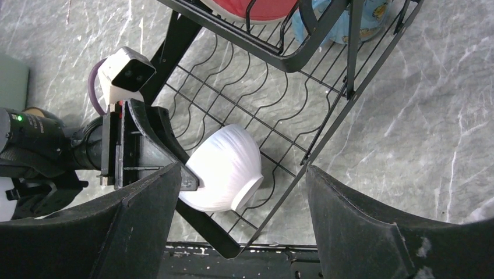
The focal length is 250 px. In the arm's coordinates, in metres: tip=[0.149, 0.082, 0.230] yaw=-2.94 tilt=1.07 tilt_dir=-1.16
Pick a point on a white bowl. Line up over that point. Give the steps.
White bowl: pixel (223, 162)
Where the gripper would land: (306, 175)
Offset right in the image ≈ -0.071 m
Offset up in the image ≈ 0.012 m
Image right, in the arm's axes = (cos(yaw), sin(yaw)) = (cos(-2.94), sin(-2.94)) = (-0.980, -0.200)
Image up, in the arm's axes = (-sin(yaw), cos(yaw)) = (0.200, -0.980)
Move = offset right · image right + offset up · image up = -0.071 · (-0.980, -0.200) + 0.012 · (0.200, -0.980) = (0.072, 0.002) m
New position = tip + move = (0.149, 0.082) + (0.072, 0.002) = (0.221, 0.084) m
Length of the move = √(0.072² + 0.002²) = 0.072 m
Lined up before the move (within 0.02 m)? 0.072 ≥ 0.02, so no
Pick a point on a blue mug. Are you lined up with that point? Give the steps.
Blue mug: pixel (378, 17)
Where the gripper would land: (306, 175)
Offset right in the image ≈ 0.101 m
Offset up in the image ≈ 0.179 m
Image right, in the arm's axes = (cos(yaw), sin(yaw)) = (cos(-2.94), sin(-2.94)) = (-0.980, -0.200)
Image up, in the arm's axes = (-sin(yaw), cos(yaw)) = (0.200, -0.980)
Move = offset right · image right + offset up · image up = 0.101 · (-0.980, -0.200) + 0.179 · (0.200, -0.980) = (-0.063, -0.196) m
New position = tip + move = (0.149, 0.082) + (-0.063, -0.196) = (0.086, -0.114) m
Length of the move = √((-0.063)² + (-0.196)²) = 0.206 m
Lined up (within 0.02 m)? 0.206 ≥ 0.02, so no
